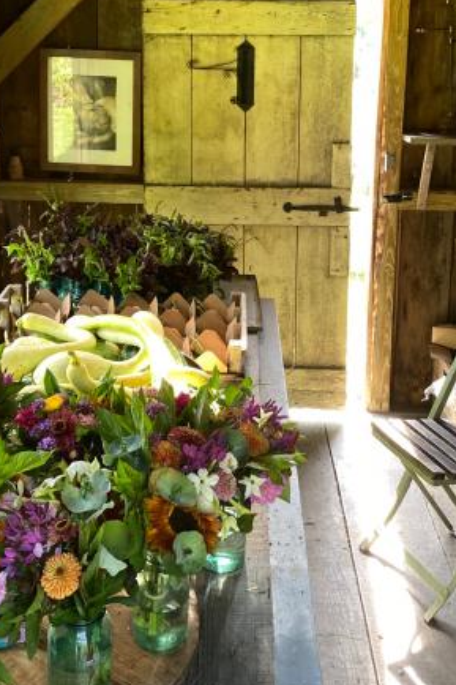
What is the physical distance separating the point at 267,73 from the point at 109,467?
428cm

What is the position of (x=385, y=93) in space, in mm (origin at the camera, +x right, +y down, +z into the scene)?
(809, -1274, 6069)

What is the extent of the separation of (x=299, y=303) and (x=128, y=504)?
4.41 metres

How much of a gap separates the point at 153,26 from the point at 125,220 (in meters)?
1.81

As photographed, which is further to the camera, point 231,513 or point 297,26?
point 297,26

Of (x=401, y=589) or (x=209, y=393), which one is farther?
(x=401, y=589)

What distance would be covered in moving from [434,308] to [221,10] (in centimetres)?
195

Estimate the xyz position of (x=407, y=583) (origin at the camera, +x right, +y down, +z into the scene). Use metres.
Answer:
(0.67, 0.89, 4.40)

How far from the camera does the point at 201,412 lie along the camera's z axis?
2088 millimetres

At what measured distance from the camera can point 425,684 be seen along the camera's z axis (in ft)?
12.2

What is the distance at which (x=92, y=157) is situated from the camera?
626cm

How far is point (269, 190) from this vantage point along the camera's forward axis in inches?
239

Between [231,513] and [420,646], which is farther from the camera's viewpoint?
[420,646]

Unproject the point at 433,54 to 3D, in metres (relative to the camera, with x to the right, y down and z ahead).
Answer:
(1.05, -1.48, 6.08)

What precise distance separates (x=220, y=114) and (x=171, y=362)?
10.3 feet

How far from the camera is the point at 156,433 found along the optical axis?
79.8 inches

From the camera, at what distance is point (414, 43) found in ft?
19.9

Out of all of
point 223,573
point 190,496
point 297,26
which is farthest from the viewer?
point 297,26

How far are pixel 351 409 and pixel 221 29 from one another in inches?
85.4

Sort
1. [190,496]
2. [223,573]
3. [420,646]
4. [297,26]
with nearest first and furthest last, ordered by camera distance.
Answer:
[190,496] → [223,573] → [420,646] → [297,26]

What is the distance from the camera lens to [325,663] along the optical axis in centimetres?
382

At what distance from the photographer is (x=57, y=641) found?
1.81 m

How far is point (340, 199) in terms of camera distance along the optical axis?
238 inches
